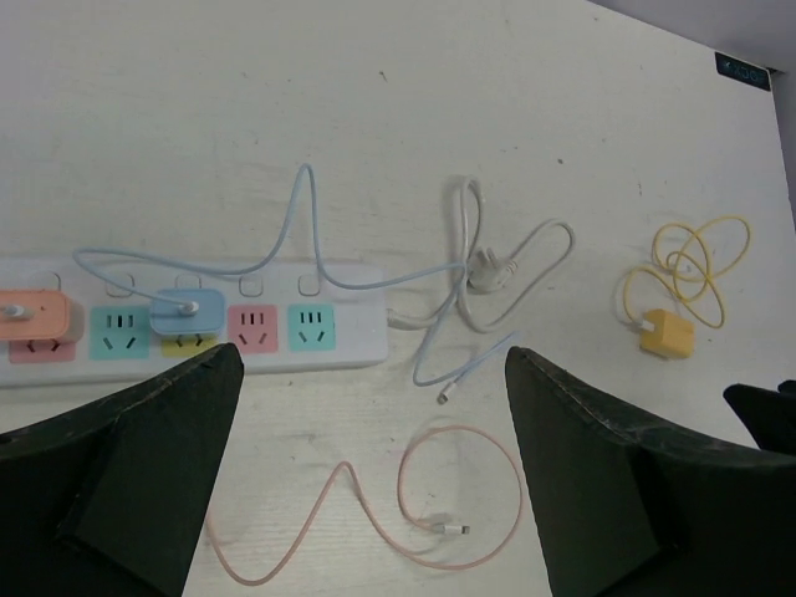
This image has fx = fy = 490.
the yellow plug at [666, 333] measured width (centimeters):
5.2
the orange plug at [31, 312] camera range (centimeters):
26.0
range to the blue plug at [180, 317] (centimeters):
28.7
nearer the camera, the white power strip or the yellow plug at [666, 333]:
white power strip
